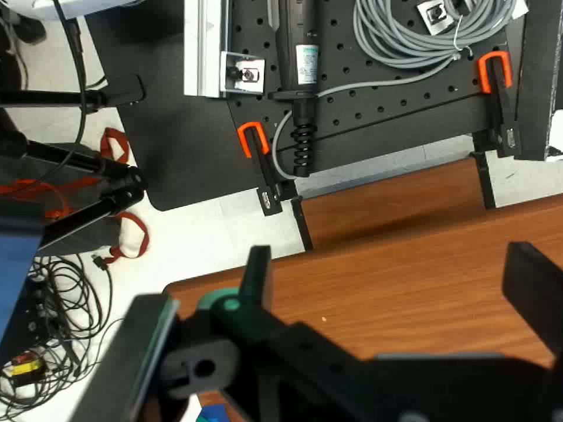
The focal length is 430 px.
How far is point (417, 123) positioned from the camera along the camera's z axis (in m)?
0.49

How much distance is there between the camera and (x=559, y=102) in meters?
0.43

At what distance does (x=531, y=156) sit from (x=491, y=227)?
0.09 m

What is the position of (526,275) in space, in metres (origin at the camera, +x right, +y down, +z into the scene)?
(0.081, 0.021, 0.136)

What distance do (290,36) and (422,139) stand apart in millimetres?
192

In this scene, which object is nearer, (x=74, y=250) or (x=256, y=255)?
(x=256, y=255)

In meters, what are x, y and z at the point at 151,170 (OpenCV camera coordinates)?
(-0.174, -0.054, 0.598)

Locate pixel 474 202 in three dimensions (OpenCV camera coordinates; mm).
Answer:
(480, -21, 1033)

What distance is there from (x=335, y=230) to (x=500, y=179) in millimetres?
537

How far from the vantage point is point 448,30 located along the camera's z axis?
45.4cm

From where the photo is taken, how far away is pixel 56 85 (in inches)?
62.13

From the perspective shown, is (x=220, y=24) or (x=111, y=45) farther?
(x=111, y=45)

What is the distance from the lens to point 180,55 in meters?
0.55

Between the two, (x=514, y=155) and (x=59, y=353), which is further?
(x=59, y=353)

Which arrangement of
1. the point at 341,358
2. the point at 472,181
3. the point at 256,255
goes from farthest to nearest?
the point at 472,181 > the point at 256,255 > the point at 341,358

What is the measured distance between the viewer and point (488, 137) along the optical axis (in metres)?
0.50

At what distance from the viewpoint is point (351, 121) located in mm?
509

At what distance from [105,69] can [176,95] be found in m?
0.10

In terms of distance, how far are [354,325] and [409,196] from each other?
0.64 meters

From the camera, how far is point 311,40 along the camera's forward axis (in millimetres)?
480

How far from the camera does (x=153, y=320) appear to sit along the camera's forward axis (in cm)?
10.5

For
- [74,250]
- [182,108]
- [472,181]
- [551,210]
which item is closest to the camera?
[551,210]

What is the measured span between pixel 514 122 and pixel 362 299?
0.25 metres
